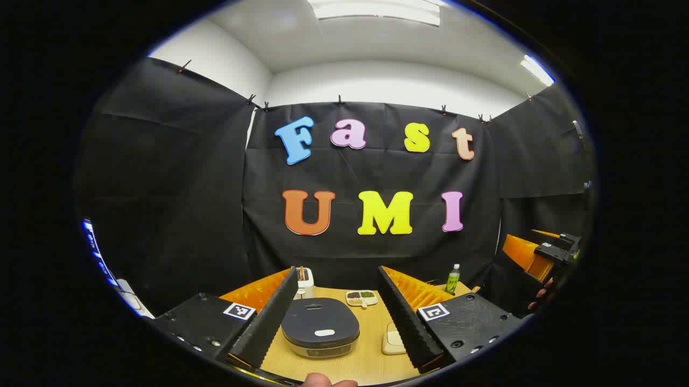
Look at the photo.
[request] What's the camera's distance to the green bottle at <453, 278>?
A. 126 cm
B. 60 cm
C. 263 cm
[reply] B
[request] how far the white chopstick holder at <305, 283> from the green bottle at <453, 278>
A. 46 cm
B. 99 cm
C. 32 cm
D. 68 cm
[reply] D
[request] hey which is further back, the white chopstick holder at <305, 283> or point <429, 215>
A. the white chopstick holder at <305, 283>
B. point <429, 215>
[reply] B
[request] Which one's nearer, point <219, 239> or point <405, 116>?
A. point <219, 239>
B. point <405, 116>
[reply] A
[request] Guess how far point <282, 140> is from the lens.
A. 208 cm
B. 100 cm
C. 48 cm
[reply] B
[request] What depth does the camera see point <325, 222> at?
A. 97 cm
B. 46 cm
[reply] A
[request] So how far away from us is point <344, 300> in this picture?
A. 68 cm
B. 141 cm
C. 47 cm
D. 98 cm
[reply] A
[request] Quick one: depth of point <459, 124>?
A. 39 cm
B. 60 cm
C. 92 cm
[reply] C
